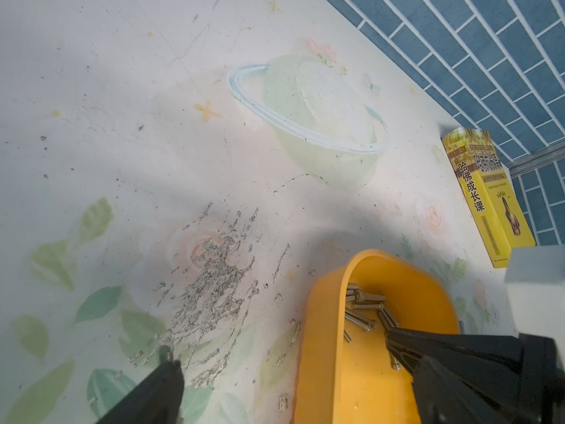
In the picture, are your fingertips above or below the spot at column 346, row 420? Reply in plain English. In the picture, the fingertips are above the spot at column 346, row 420.
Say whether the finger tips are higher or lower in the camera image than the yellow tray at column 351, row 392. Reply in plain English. The finger tips are higher in the camera image.
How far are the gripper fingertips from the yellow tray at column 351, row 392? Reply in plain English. Distance from the claw tips to the yellow tray at column 351, row 392 is estimated at 19 cm.
